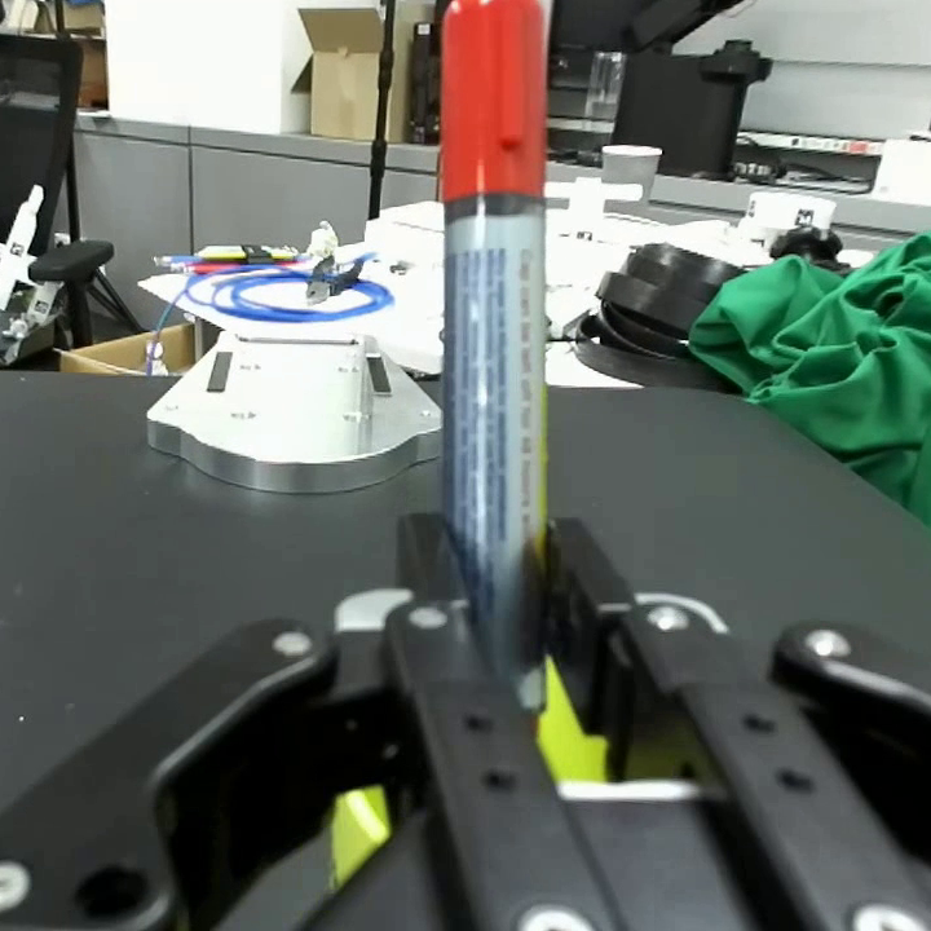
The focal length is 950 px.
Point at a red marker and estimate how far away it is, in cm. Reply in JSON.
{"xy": [493, 137], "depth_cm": 15.3}
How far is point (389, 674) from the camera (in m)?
0.119
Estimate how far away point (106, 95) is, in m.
3.243
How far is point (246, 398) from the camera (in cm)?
62.4
